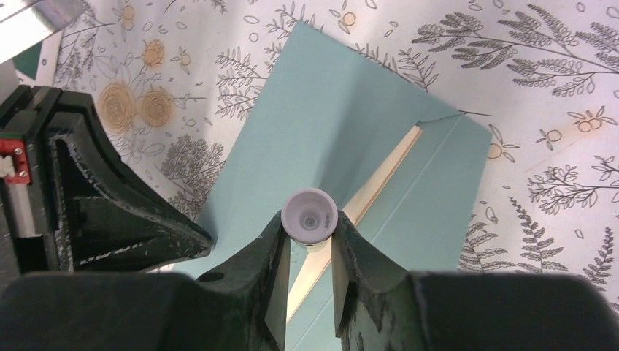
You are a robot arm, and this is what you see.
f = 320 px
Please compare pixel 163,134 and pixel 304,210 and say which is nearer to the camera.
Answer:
Pixel 304,210.
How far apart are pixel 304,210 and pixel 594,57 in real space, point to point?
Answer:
15.4 cm.
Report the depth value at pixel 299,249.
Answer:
20.5 cm.
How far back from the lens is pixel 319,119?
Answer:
19.2 cm.
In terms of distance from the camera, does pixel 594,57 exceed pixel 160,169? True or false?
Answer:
False.
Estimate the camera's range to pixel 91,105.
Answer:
16.3 cm.
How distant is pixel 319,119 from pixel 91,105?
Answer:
12.3 cm.
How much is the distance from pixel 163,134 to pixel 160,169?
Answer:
2.6 cm.
